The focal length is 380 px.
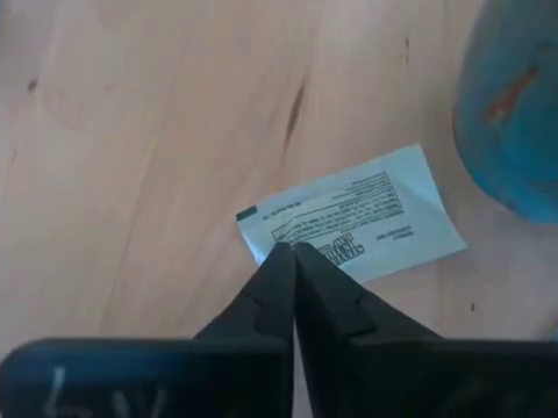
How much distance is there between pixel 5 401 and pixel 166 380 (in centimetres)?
1.6

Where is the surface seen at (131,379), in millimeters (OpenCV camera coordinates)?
(-13, 15, 33)

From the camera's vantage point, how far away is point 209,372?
3.3 centimetres

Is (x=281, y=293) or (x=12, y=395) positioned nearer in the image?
(x=12, y=395)

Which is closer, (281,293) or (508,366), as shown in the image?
(508,366)

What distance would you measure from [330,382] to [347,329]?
0.53 inches

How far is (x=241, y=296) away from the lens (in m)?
0.075

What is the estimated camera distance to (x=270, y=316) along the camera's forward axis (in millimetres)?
67

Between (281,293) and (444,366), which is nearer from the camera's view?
(444,366)

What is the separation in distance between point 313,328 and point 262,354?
0.161 feet

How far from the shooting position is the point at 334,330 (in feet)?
0.217

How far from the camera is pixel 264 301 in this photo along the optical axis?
7.2 cm

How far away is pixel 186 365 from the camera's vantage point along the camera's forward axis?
0.033 metres

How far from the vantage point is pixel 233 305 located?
7.0 cm

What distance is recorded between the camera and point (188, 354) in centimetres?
3.4

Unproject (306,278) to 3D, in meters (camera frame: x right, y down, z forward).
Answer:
(0.006, 0.016, 0.086)
